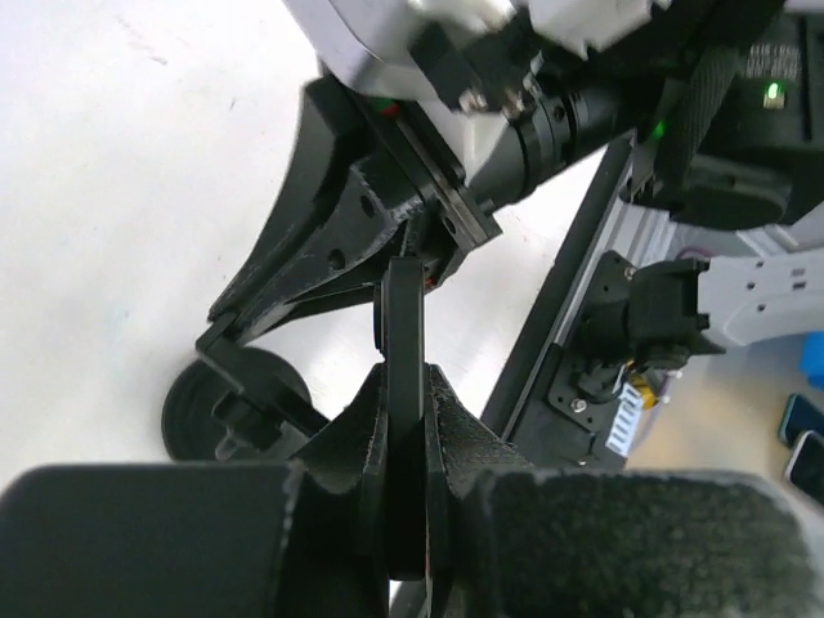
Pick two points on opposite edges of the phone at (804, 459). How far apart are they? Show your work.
Physical span: about 7.0 cm
Edge pixels: (804, 433), (804, 492)
Apparent span = 492 - 433 = 59 px
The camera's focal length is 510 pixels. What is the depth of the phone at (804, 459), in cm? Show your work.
Depth = focal length * physical span / apparent span = 510 * 7.0 / 59 = 60.5 cm
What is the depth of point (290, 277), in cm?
19.7
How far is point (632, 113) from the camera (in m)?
0.204
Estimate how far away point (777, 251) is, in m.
0.668
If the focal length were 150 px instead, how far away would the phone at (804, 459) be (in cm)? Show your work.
Depth = focal length * physical span / apparent span = 150 * 7.0 / 59 = 17.8 cm
